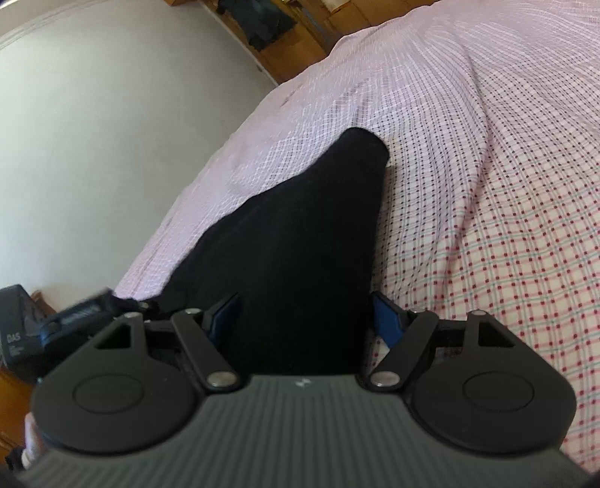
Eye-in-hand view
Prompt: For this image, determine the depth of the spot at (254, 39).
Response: I'd say 2291 millimeters.

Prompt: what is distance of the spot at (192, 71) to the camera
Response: Somewhere near 2071 millimeters.

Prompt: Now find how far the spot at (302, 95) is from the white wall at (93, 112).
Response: I get 1626 millimeters.

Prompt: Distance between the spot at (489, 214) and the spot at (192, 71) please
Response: Roughly 2696 millimeters.

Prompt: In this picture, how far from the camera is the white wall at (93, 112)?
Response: It's about 1334 millimeters away.

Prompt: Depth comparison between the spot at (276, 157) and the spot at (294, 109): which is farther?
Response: The spot at (294, 109) sits farther back.

